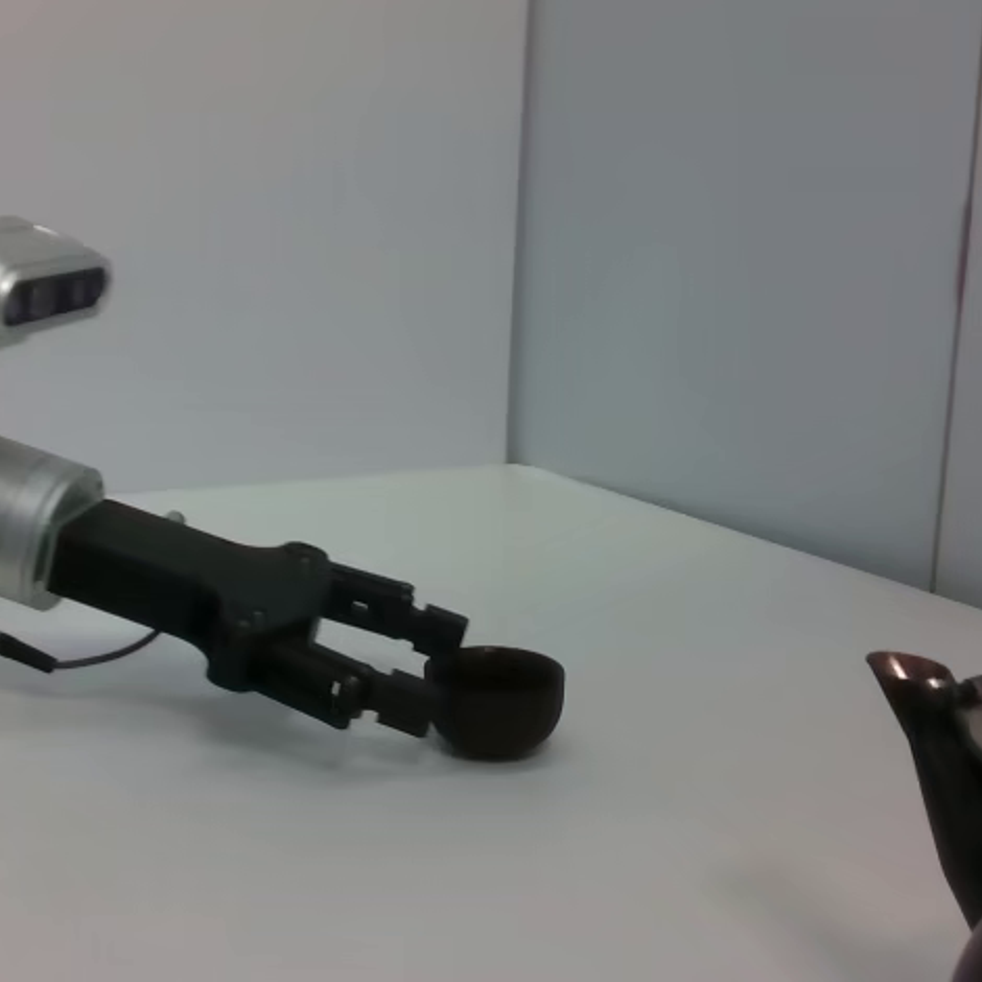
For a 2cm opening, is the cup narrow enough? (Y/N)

N

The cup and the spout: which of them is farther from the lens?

The cup

